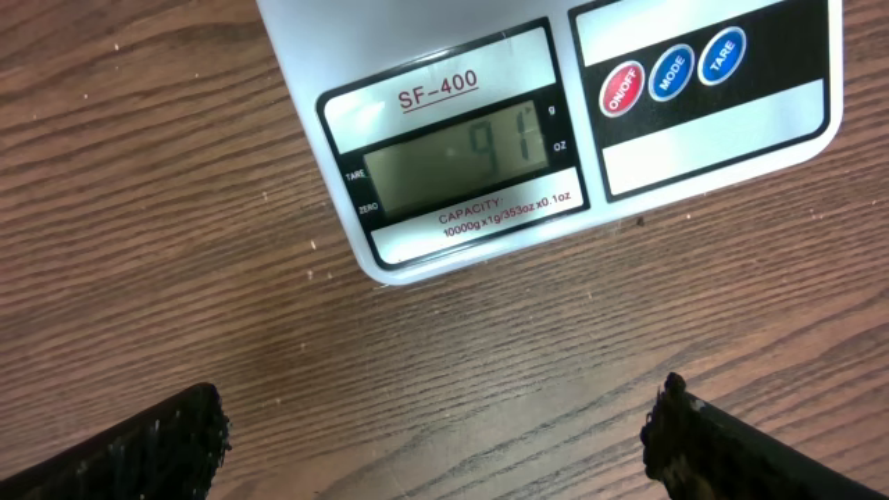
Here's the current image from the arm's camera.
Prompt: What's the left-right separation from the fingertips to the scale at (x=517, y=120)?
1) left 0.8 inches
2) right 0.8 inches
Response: 2

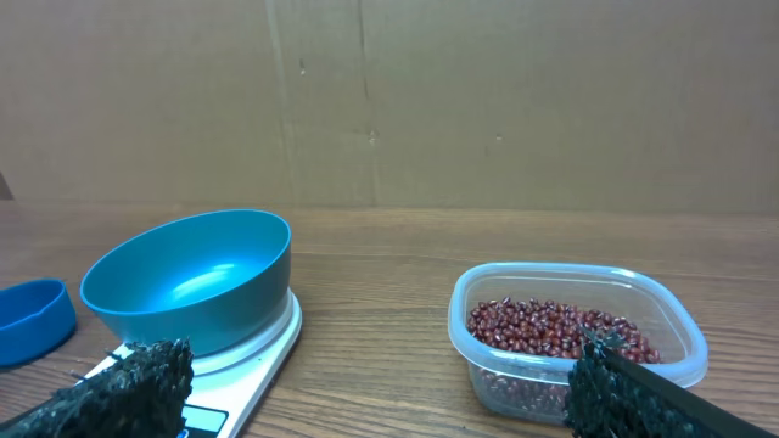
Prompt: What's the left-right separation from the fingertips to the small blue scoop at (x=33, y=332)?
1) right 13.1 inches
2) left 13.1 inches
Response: 2

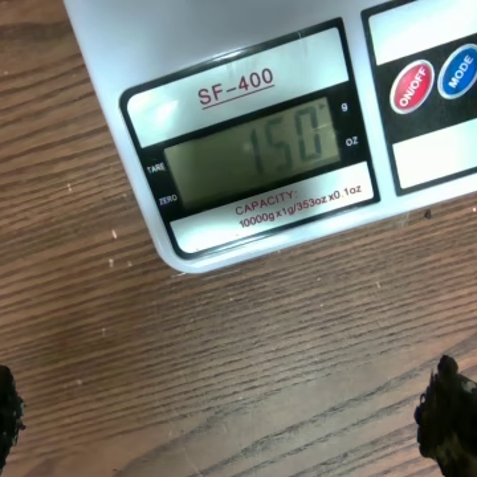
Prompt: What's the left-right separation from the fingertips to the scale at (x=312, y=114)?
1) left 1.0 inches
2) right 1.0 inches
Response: 2

